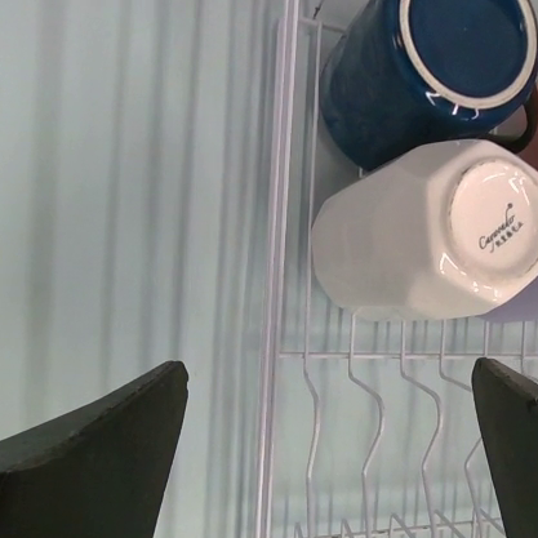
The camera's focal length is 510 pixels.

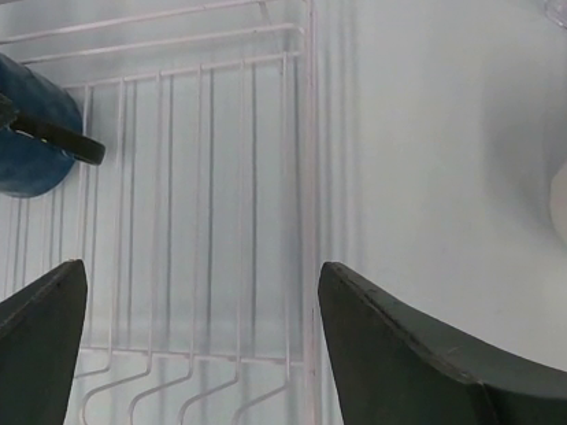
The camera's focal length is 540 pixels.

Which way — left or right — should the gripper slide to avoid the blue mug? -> right
